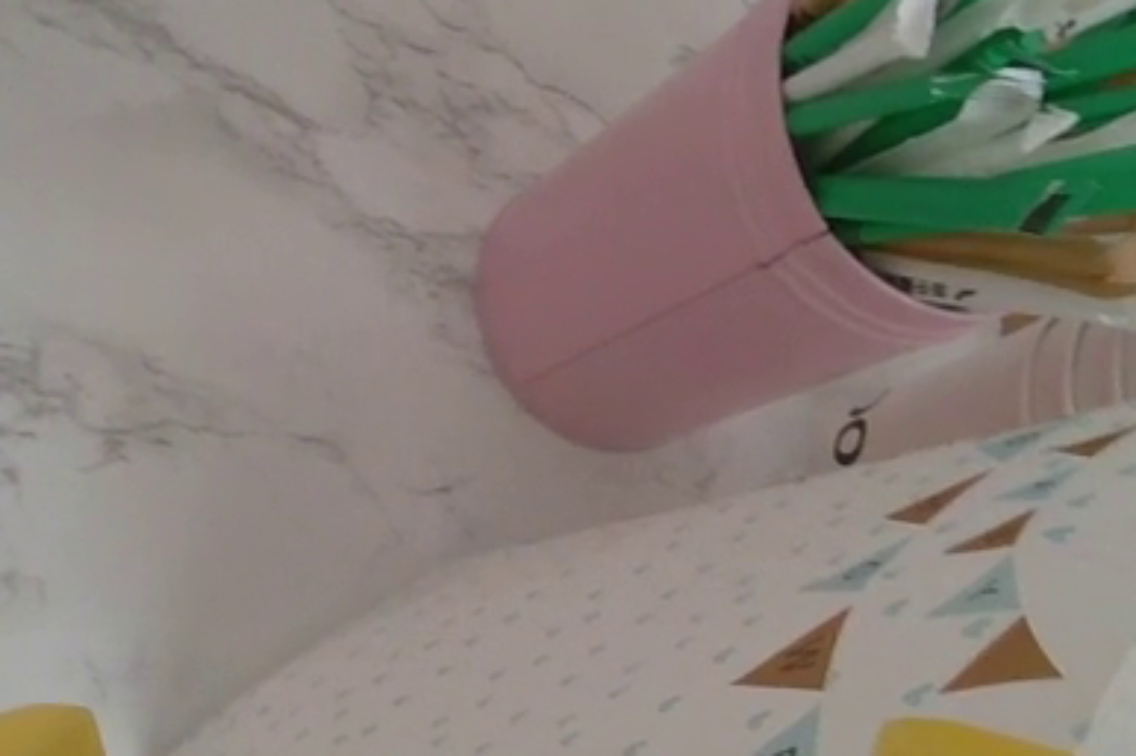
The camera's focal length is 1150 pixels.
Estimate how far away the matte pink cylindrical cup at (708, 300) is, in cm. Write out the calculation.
Real span ~ 9.4 cm
Opposite edges: (613, 124), (764, 404)
Span in pixels = sqrt((764 - 613)**2 + (404 - 124)**2) = 318 px
Depth = focal length * real span / span in pixels = 1150 * 9.4 / 318 = 34.0 cm
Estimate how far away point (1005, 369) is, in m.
0.369
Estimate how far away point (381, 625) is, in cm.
33.4
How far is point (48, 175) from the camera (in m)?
0.344
